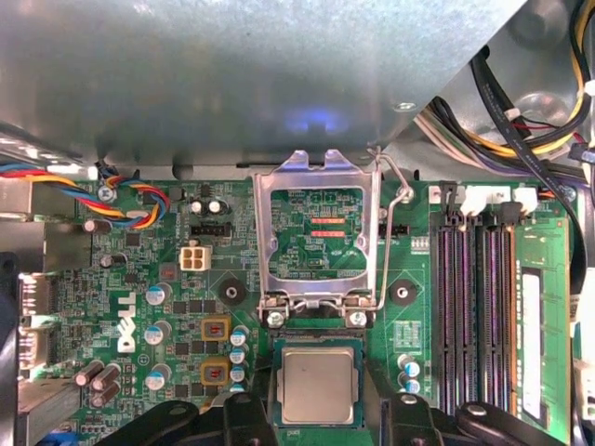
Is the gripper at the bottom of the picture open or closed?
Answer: It looks open just wide enough to have the square metal-topped chip between its fingers.
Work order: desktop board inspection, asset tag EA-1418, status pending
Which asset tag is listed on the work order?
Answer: EA-1418
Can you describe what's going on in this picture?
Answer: A camera looks down into an opened computer, showing a green circuit board with its metal socket frame lifted up. Dark gripper fingers reach in from the bottom around the square silver-topped chip. Memory slots stand on the right, and bundles of coloured wires run along the left and upper right.
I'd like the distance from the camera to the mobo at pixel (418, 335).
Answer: 6.4 inches
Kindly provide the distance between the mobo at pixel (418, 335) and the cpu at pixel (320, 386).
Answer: 1.9 inches
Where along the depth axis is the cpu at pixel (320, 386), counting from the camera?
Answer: 6.0 inches
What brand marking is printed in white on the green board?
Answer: DELL
